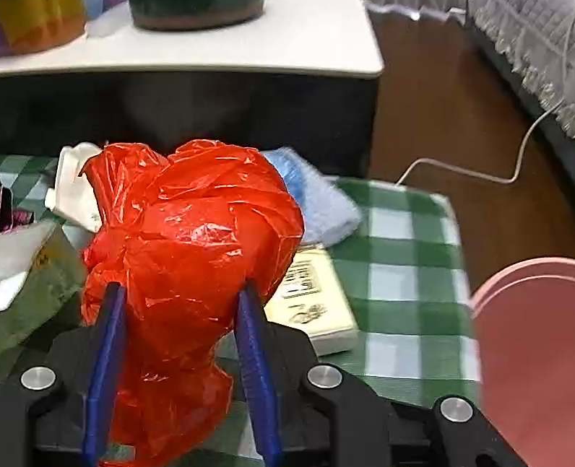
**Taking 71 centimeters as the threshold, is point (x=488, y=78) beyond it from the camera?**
yes

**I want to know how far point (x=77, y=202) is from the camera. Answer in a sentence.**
The camera is separated from point (x=77, y=202) by 28.1 centimeters.

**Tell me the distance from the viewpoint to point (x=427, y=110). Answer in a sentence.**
The camera is separated from point (x=427, y=110) by 112.6 centimeters.

